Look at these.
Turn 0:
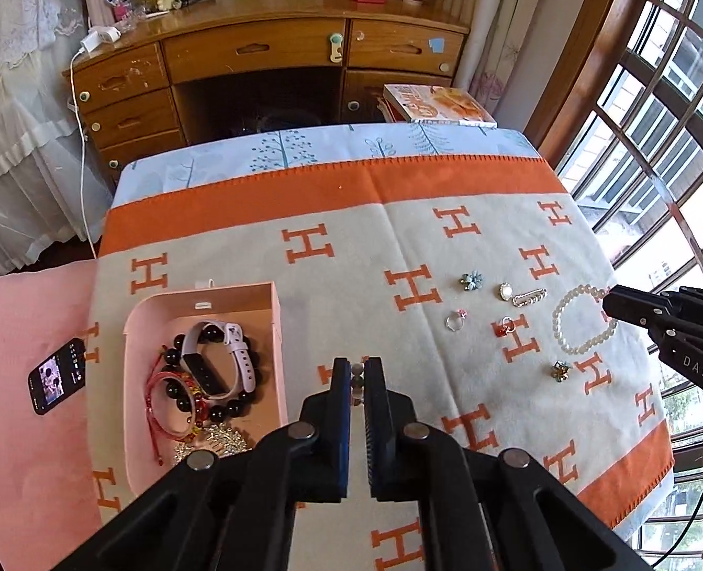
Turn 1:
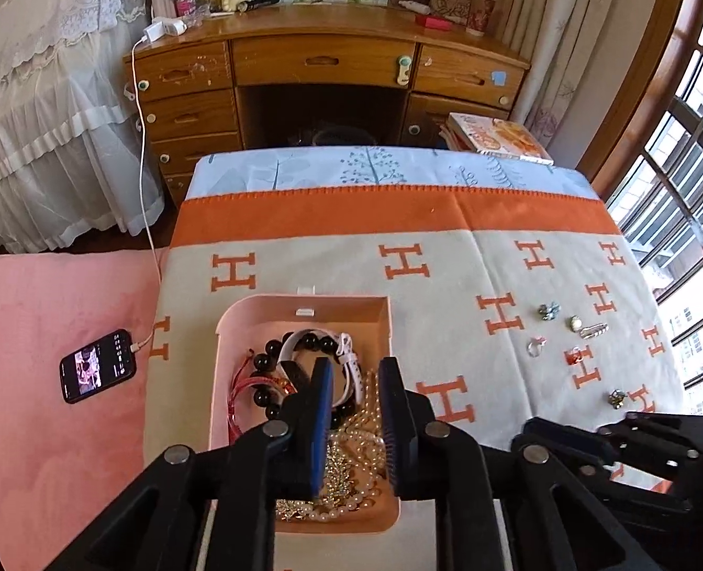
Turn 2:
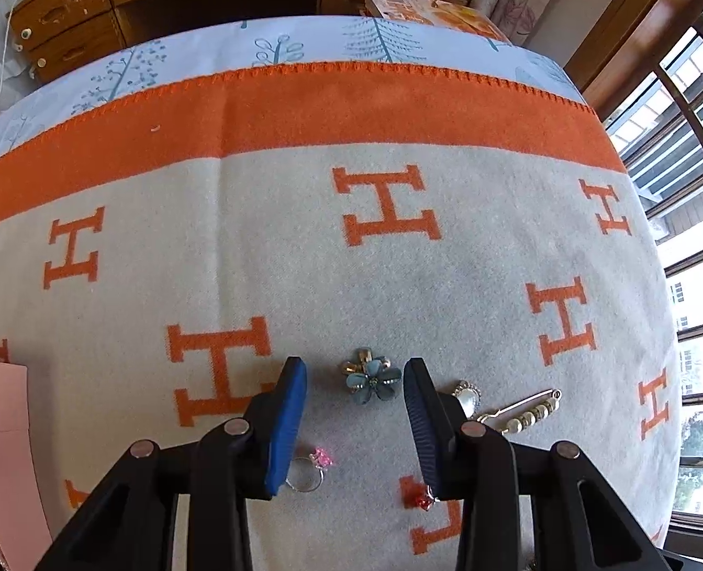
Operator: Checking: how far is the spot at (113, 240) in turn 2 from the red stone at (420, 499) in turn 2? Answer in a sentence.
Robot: A straight line from the spot at (113, 240) in turn 2 to the red stone at (420, 499) in turn 2 would be 19.2 centimetres long.
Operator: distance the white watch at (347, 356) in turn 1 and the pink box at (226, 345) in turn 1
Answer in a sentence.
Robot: The real-world distance between the white watch at (347, 356) in turn 1 and the pink box at (226, 345) in turn 1 is approximately 9.5 centimetres.
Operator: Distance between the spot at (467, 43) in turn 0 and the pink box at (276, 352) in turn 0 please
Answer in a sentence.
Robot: The Euclidean distance from the spot at (467, 43) in turn 0 to the pink box at (276, 352) in turn 0 measures 95.2 centimetres.
